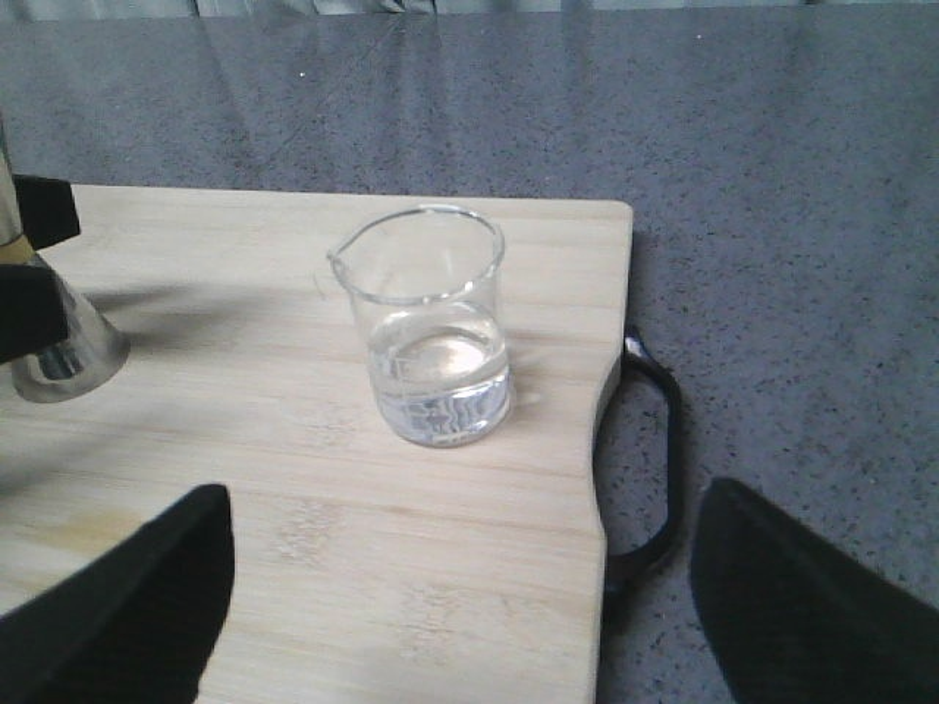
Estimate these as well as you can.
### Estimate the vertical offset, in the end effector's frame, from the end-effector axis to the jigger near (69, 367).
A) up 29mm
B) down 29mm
B

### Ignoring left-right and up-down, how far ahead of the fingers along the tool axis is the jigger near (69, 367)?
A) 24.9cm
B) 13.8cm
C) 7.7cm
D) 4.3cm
B

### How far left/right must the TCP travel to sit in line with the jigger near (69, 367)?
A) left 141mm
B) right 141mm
A

